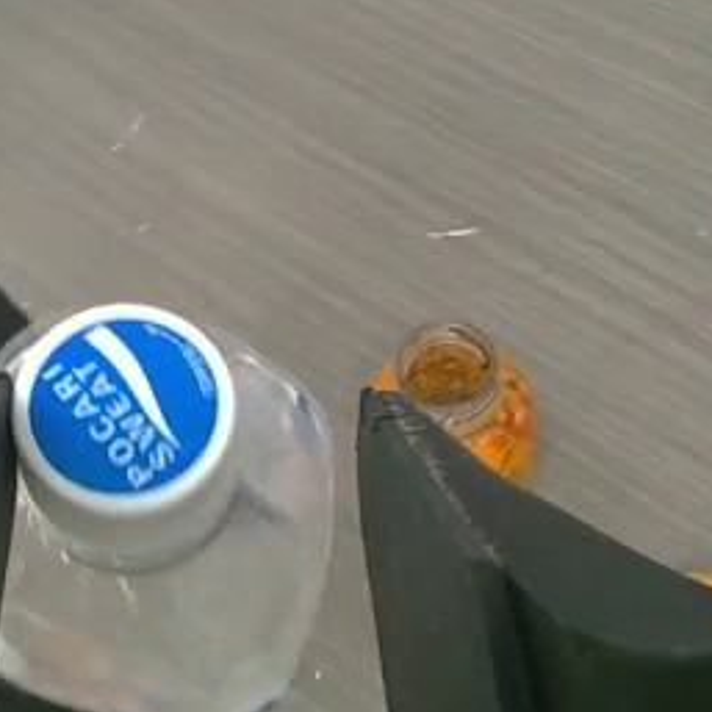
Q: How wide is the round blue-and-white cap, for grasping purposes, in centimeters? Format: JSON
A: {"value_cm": 2.7}
